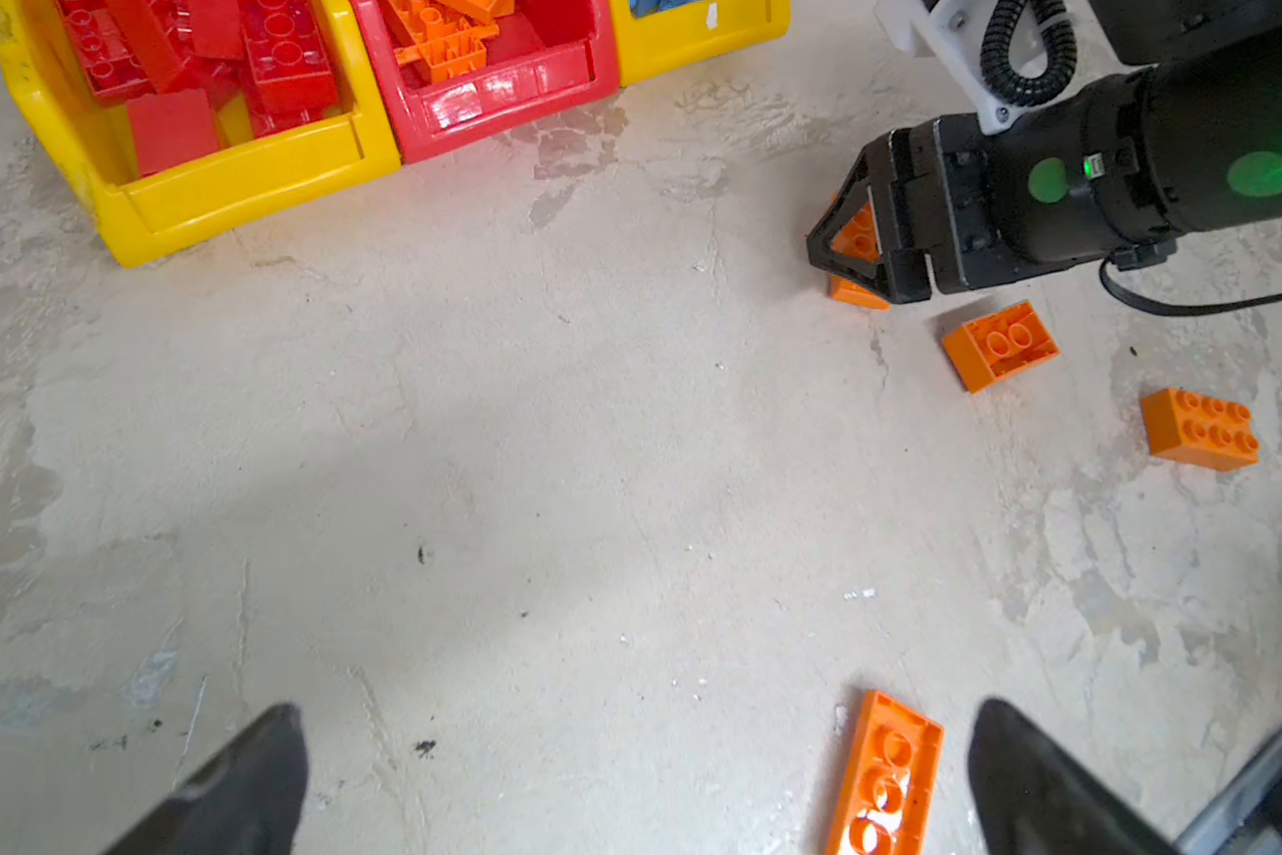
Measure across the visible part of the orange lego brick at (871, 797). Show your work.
Real size ≈ 3.7 cm
Edges: (840, 790), (928, 811)
Apparent size = √((928 − 840)² + (811 − 790)²) = 90 px
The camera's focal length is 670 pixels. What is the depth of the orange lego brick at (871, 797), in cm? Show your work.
Depth = focal length × real size / apparent size = 670 × 3.7 / 90 = 27.5 cm
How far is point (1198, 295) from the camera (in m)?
0.423
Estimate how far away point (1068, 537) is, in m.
0.336
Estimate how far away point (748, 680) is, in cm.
28.0
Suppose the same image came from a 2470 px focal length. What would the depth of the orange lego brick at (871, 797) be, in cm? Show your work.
Depth = focal length × real size / apparent size = 2470 × 3.7 / 90 = 101.5 cm
